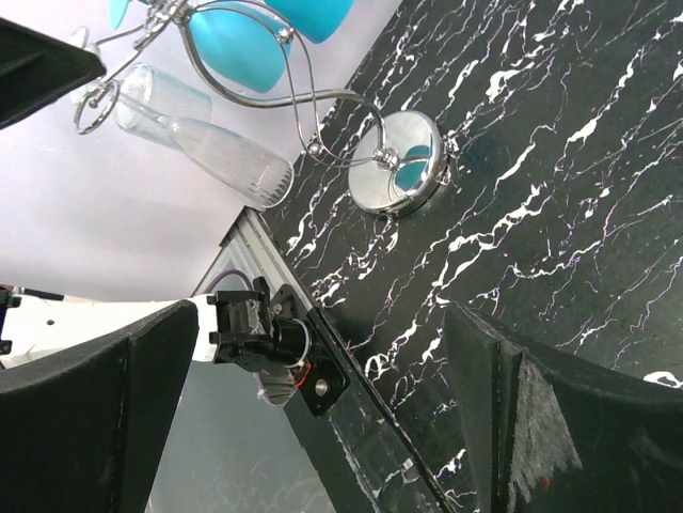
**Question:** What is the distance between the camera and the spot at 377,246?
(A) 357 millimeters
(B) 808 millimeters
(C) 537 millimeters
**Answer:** C

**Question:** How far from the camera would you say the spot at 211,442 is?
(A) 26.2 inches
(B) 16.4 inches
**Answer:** A

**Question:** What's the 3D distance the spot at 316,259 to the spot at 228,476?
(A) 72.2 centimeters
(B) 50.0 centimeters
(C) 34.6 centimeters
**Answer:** C

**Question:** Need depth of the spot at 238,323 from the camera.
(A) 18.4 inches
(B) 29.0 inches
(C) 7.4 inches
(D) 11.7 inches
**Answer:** A

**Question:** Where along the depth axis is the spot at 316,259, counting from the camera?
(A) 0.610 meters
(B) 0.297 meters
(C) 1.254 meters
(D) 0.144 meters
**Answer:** A

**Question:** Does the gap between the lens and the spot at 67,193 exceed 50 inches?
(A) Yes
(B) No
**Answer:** B

